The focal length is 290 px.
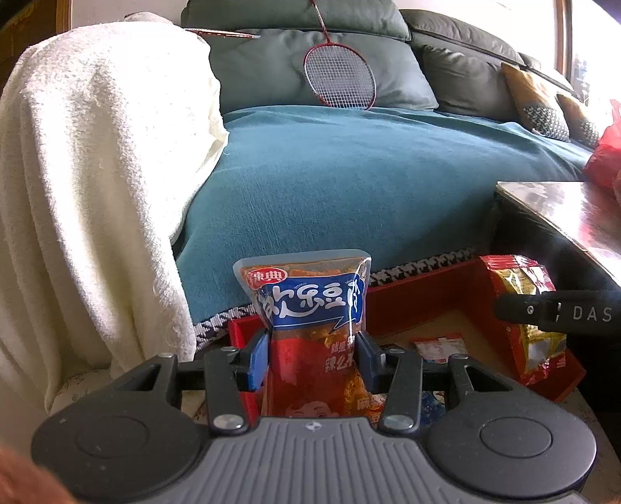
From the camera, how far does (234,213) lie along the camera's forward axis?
23.1 cm

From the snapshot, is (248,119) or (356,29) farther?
(356,29)

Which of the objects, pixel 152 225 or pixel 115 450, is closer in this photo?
pixel 115 450

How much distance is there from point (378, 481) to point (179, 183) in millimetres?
254

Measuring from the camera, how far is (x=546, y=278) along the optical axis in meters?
0.17

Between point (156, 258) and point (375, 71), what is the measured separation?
30.94 inches

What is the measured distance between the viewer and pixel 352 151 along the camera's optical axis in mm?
307

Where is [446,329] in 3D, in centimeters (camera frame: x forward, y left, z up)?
(29.4, -15.0, -6.6)

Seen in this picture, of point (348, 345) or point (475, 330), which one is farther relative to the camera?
point (475, 330)

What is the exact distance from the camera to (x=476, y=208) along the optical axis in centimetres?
28.6

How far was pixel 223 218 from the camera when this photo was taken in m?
0.23

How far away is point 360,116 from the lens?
1.849 ft

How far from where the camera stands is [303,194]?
0.790 ft

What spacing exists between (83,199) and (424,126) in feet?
1.90

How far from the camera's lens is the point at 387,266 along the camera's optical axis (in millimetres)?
271

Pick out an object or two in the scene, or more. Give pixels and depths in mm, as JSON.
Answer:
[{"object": "white towel", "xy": [97, 174], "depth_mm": 146}, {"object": "badminton racket", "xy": [337, 78], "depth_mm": 622}, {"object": "Trolli packet", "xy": [532, 349], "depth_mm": 138}, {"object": "teal-covered sofa", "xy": [369, 174], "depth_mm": 261}, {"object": "blue label", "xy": [310, 310], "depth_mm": 145}, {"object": "red box", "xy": [427, 294], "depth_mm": 286}]

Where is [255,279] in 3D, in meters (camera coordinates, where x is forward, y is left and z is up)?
(0.157, 0.031, -0.005)

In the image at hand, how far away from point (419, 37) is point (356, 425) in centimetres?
121.6
